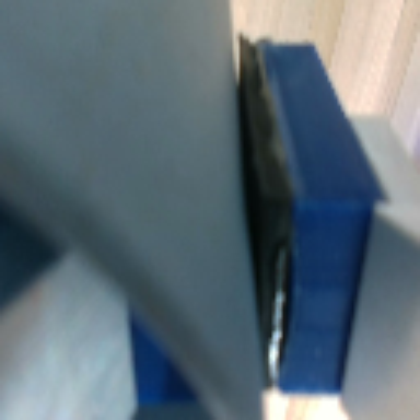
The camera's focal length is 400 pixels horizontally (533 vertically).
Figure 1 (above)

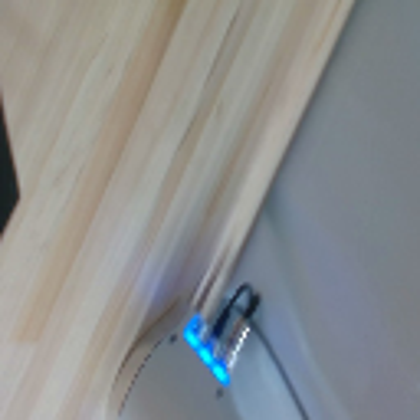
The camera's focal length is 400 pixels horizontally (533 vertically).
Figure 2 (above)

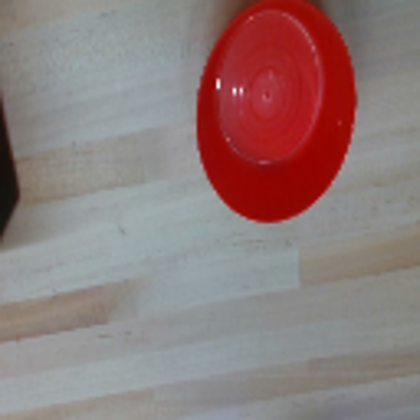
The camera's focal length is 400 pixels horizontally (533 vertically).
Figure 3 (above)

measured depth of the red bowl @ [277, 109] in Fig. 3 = 32.1 centimetres
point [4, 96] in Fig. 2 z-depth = 25.6 centimetres
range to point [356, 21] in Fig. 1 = 39.6 centimetres
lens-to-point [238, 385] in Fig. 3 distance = 42.7 centimetres
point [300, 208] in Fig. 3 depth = 31.9 centimetres
